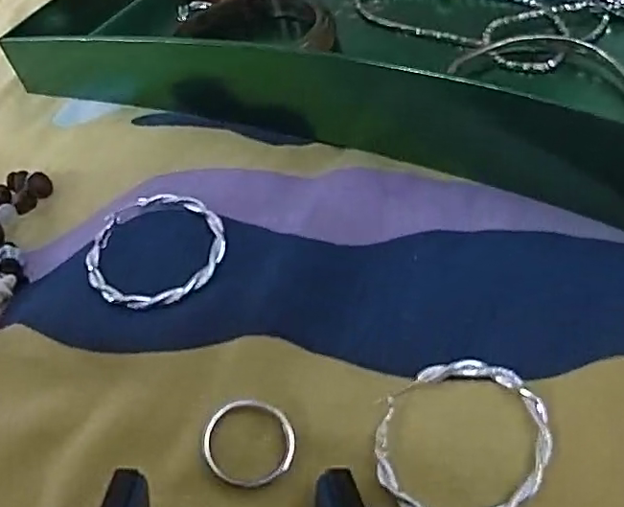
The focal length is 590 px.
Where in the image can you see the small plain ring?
[248,444]

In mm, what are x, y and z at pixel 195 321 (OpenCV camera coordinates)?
(-30, 17, 148)

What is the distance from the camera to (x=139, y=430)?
13.1 centimetres

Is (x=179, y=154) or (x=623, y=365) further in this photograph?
(x=179, y=154)

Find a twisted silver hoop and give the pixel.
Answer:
(460, 444)

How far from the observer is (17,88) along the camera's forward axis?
0.904 ft

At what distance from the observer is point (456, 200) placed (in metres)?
0.16

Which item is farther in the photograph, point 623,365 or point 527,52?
point 527,52

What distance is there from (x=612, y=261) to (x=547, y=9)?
13.9cm

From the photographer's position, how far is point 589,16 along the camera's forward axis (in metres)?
0.22

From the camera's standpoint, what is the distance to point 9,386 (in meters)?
0.15

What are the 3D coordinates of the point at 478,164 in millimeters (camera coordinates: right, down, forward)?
(47, -26, 161)

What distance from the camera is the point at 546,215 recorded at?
152mm

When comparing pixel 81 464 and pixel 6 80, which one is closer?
pixel 81 464

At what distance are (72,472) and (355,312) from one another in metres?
0.08

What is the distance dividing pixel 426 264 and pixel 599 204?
0.05m

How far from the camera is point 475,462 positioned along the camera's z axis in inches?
4.47

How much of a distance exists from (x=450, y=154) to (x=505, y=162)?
0.055 feet

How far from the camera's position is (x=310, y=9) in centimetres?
23.7
